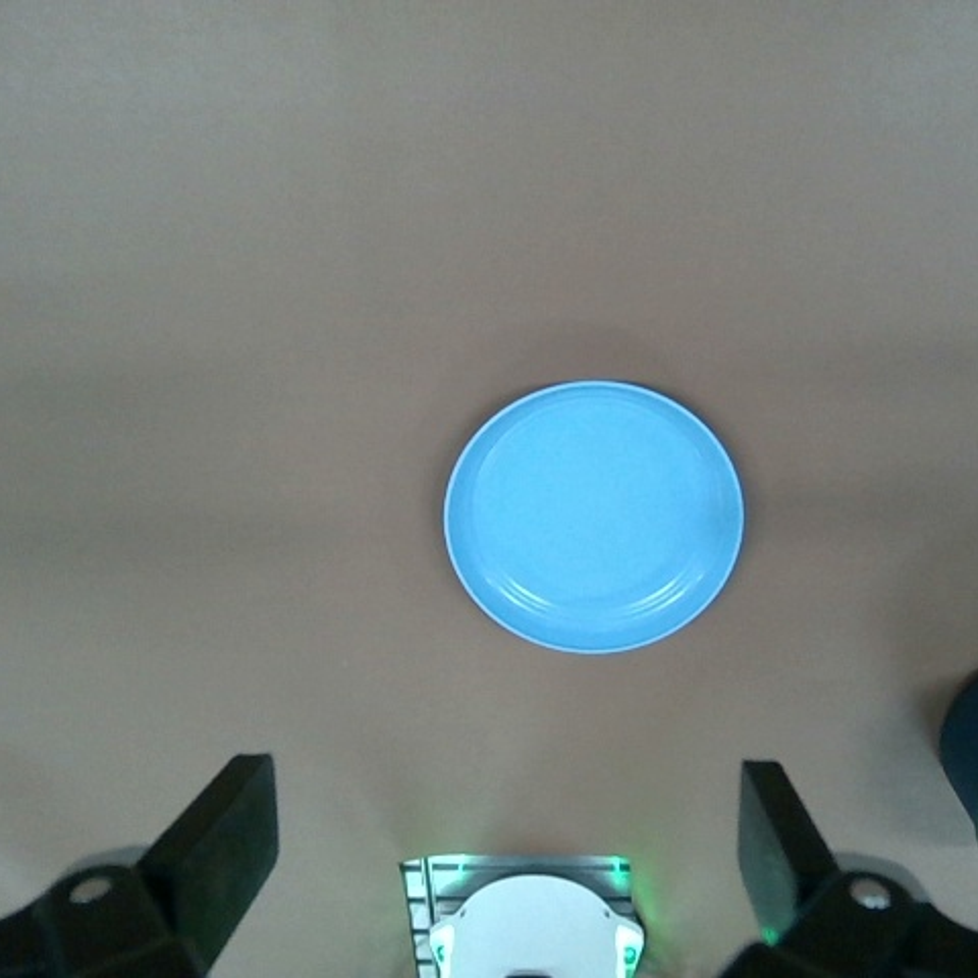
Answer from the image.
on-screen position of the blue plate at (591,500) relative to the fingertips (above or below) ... above
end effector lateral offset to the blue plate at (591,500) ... right 3 centimeters
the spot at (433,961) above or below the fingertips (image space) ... below
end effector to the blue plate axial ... 37 centimeters
